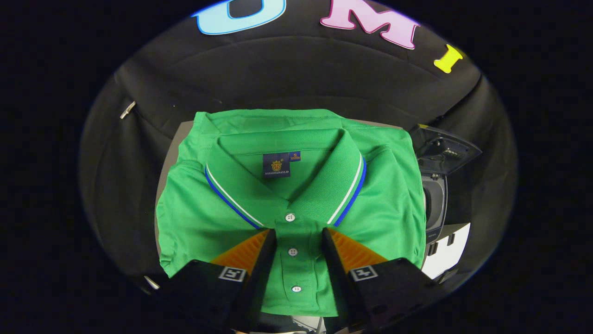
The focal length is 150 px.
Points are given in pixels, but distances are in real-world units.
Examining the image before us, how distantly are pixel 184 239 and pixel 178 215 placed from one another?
0.034m

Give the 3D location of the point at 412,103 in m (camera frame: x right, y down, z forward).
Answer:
(0.604, -0.427, 0.556)

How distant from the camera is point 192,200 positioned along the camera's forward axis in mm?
144

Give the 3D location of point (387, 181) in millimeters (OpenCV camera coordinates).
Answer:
(104, 11, 157)

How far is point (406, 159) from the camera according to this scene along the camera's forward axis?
6.74 inches

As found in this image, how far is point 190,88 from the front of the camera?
0.437 metres

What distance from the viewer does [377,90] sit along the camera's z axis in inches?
20.74

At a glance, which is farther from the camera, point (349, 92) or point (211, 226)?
point (349, 92)

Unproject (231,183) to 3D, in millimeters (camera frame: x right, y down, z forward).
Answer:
(-72, 12, 149)

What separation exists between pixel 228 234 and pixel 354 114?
0.808 meters

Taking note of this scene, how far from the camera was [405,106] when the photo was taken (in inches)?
23.30

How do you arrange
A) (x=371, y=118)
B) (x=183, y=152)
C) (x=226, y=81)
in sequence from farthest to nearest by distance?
(x=371, y=118) → (x=226, y=81) → (x=183, y=152)

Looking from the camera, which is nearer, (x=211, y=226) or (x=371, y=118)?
(x=211, y=226)

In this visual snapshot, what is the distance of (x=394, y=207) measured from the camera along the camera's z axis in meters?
0.148

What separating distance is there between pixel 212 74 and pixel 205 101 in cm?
18.7

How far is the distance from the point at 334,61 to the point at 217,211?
63.2cm

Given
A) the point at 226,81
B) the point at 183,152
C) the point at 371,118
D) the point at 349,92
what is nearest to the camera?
the point at 183,152

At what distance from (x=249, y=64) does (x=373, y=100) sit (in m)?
0.587

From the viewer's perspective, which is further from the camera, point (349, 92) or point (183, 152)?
point (349, 92)

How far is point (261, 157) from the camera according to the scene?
165mm

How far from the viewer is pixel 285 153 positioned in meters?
0.165

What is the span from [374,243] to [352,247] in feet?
0.173

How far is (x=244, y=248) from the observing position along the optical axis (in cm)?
9.7
